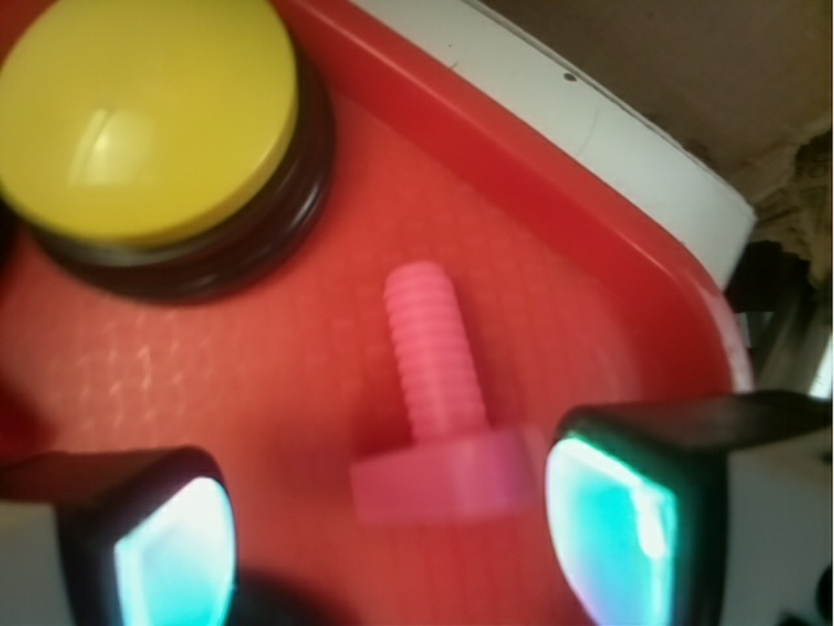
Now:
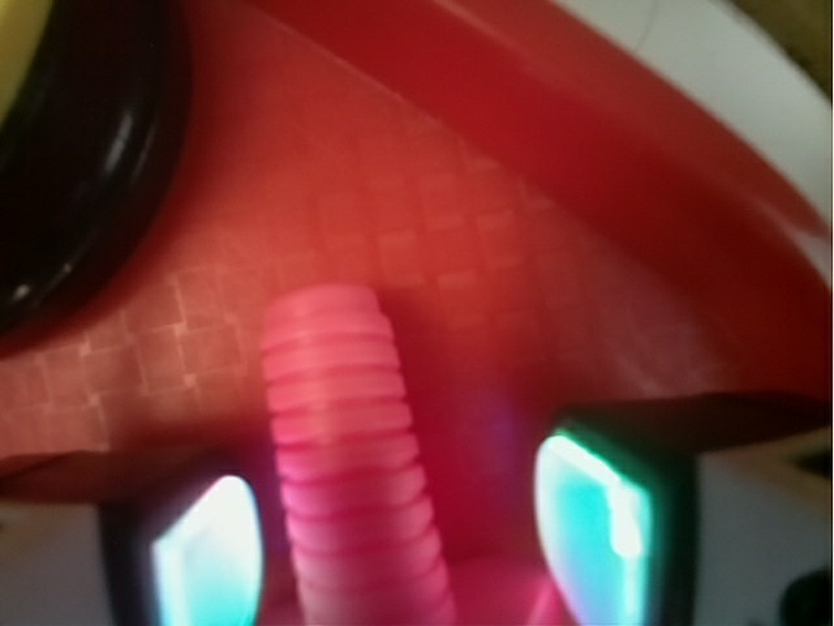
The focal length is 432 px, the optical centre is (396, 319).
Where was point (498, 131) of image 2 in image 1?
[504, 194]
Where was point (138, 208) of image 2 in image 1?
[312, 222]
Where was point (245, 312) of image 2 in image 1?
[361, 285]
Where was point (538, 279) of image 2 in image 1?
[525, 276]
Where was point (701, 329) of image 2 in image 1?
[617, 309]
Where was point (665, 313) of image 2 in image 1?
[596, 299]
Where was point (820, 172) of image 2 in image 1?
[698, 222]
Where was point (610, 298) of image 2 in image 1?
[565, 289]
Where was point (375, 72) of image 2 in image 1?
[437, 158]
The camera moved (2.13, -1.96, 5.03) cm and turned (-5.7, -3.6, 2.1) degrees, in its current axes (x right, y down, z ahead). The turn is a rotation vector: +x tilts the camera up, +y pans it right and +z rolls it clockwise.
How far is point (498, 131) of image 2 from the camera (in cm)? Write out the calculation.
In image 1: (504, 194)
Lens distortion: small
With the camera's turn undone = (504, 194) rotated by (5.7, 3.6, -2.1) degrees = (532, 138)
Parallax in x = 532 − 498 = 34 px
Pixels from centre = 532 − 396 = 136 px
Depth = (focal length × move right − pixels from centre × move ahead) ÷ parallax = (432 × 2.13 − 136 × 5.03) ÷ 34 = (920.16 − 684.08) ÷ 34 = 236.08 ÷ 34 = 6.9 cm
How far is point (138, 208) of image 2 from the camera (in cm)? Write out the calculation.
In image 1: (312, 222)
Lens distortion: small
With the camera's turn undone = (312, 222) rotated by (5.7, 3.6, -2.1) degrees = (334, 180)
Parallax in x = 334 − 138 = 196 px
Pixels from centre = 334 − 396 = -62 px
Depth = (focal length × move right − pixels from centre × move ahead) ÷ parallax = (432 × 2.13 − (-62) × 5.03) ÷ 196 = (920.16 − (-311.86)) ÷ 196 = 1232.02 ÷ 196 = 6.3 cm
